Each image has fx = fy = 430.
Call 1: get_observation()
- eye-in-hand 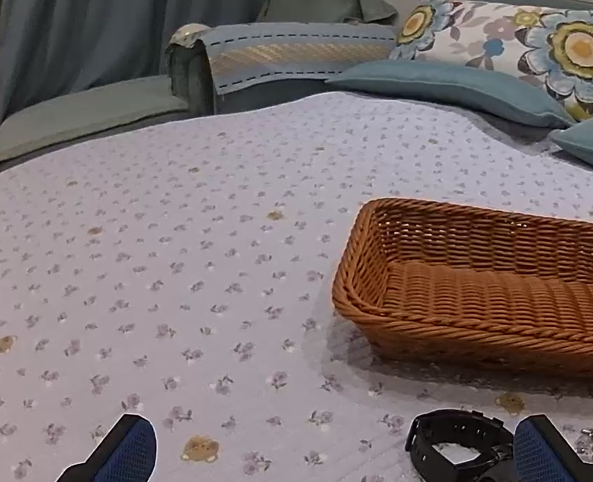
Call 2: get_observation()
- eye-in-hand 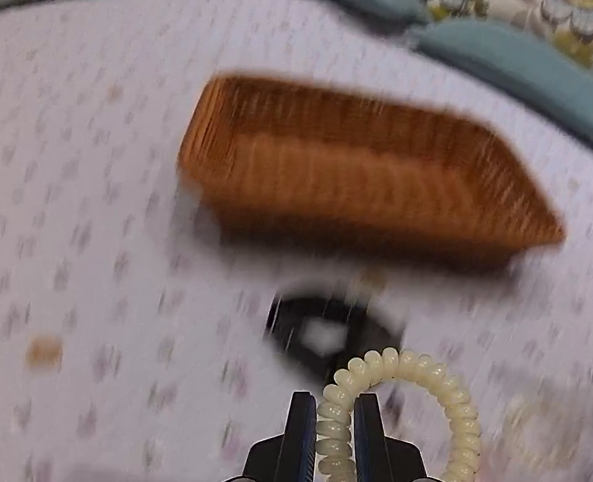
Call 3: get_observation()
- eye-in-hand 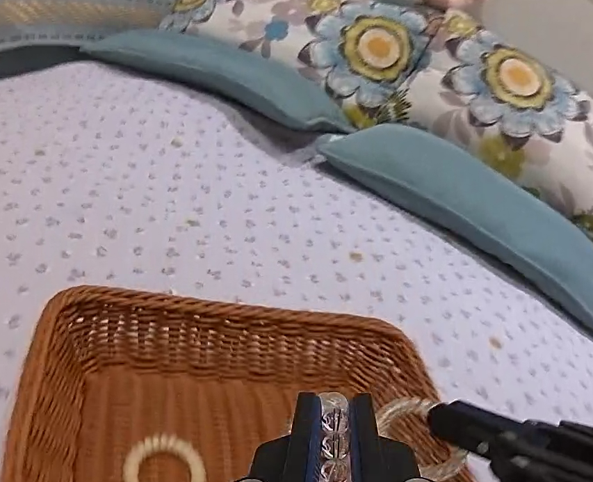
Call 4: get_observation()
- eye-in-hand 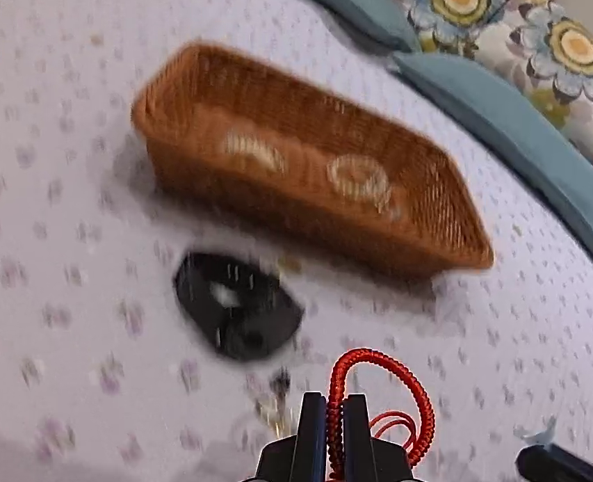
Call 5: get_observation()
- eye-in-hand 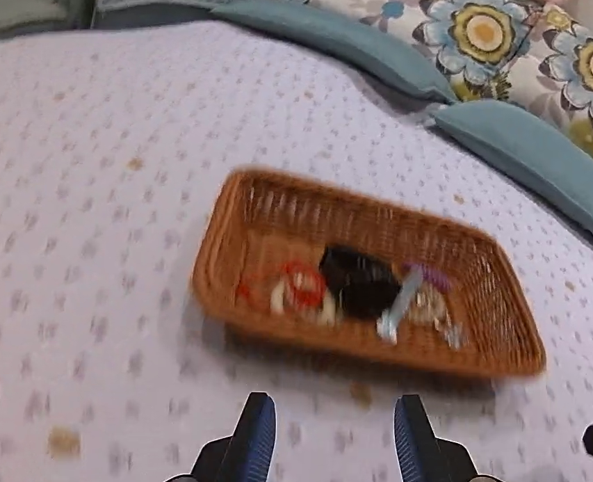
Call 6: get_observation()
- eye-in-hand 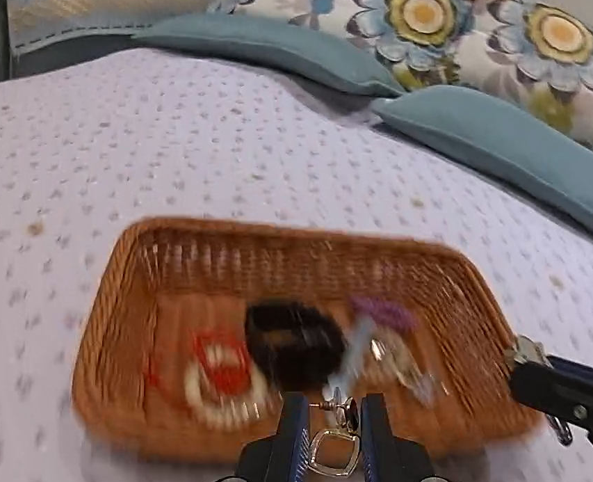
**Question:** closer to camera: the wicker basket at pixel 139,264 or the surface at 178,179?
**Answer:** Pretty sure it's the wicker basket at pixel 139,264.

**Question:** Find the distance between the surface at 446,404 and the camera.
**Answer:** Around 0.286 m.

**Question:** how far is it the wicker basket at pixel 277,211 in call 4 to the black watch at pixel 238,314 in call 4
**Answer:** Approximately 0.108 m.

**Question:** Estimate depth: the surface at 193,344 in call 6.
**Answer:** About 0.267 m from the camera.

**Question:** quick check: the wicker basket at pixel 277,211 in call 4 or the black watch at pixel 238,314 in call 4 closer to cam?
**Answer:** The black watch, I think.

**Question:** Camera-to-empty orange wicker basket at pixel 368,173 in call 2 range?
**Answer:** Approximately 0.381 m.

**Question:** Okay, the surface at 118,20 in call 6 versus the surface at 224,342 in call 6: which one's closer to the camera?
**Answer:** the surface at 224,342 in call 6

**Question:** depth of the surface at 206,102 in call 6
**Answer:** That's 0.721 m.

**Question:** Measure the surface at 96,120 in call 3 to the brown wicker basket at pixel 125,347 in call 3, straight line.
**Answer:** Around 0.512 m.

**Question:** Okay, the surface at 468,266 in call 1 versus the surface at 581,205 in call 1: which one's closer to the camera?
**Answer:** Going with the surface at 468,266 in call 1.

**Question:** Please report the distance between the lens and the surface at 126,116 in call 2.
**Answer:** Estimated at 0.394 m.

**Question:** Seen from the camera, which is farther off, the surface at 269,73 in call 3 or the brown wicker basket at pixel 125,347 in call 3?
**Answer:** Probably the surface at 269,73 in call 3.

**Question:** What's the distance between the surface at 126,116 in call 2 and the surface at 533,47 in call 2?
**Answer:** ~0.771 m

